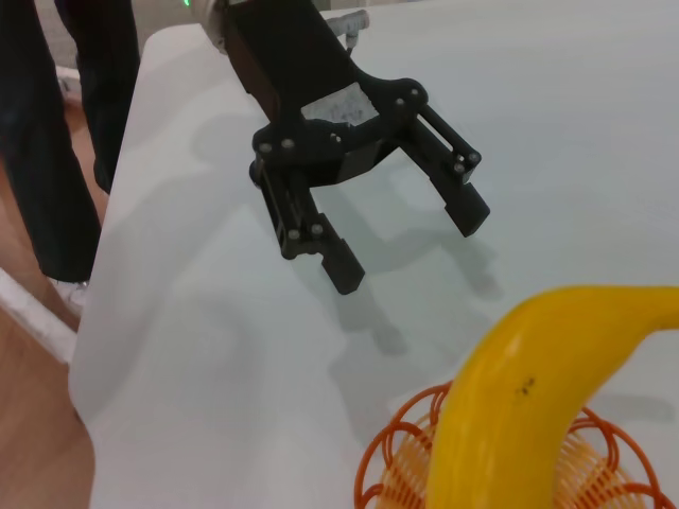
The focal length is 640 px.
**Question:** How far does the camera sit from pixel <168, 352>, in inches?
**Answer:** 13.9 in

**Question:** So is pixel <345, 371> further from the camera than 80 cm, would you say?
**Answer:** No

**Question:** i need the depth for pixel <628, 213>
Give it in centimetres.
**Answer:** 40.5 cm

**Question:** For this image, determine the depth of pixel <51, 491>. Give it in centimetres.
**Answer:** 110.1 cm

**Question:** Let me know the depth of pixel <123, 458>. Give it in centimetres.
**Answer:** 31.3 cm

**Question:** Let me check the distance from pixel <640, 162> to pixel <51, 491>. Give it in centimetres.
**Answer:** 106.9 cm

